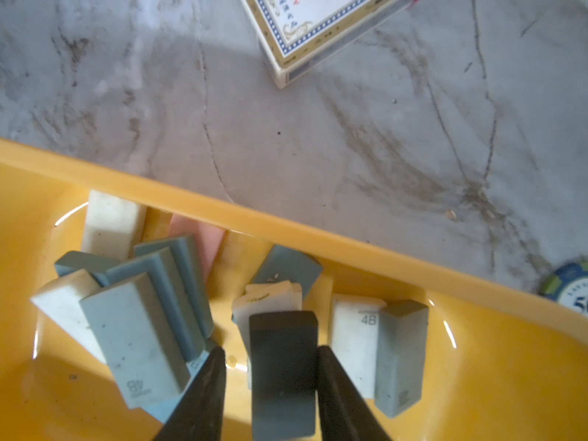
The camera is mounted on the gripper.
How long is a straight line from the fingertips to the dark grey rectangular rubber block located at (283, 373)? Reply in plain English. Measured from the fingertips, the dark grey rectangular rubber block located at (283, 373) is 8 millimeters away.
